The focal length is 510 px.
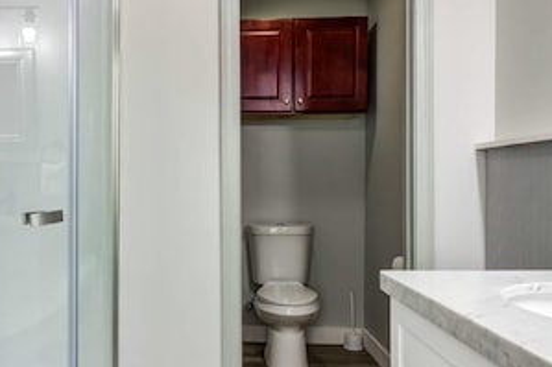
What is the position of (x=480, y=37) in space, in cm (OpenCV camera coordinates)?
(64, -48, 189)

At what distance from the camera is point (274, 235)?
3.01m

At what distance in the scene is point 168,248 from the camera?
5.74 feet

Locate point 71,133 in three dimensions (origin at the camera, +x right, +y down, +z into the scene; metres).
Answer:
(-0.66, -0.16, 1.52)

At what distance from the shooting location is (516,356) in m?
0.61

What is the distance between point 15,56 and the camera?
163 cm

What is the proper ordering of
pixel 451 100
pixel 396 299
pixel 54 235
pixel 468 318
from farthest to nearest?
pixel 451 100 > pixel 54 235 > pixel 396 299 > pixel 468 318

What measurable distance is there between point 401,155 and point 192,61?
1287mm

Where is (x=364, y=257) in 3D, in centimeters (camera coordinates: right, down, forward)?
(51, 47, 336)

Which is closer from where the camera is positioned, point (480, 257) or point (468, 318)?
point (468, 318)

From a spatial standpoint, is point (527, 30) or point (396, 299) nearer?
point (396, 299)

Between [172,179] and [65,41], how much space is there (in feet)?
1.93

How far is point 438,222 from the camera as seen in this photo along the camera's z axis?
1863 millimetres

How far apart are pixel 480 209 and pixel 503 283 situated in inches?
35.7

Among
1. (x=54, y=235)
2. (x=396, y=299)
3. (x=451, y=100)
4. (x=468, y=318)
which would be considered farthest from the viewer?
(x=451, y=100)

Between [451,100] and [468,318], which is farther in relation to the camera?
[451,100]

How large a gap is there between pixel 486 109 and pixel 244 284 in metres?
1.83

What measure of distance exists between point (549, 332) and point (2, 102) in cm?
164

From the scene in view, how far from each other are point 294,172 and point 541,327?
8.82 feet

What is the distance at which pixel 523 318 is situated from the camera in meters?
0.73

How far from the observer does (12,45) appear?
1.63 meters

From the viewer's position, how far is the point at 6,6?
1.63 metres

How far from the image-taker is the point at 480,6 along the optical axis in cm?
189
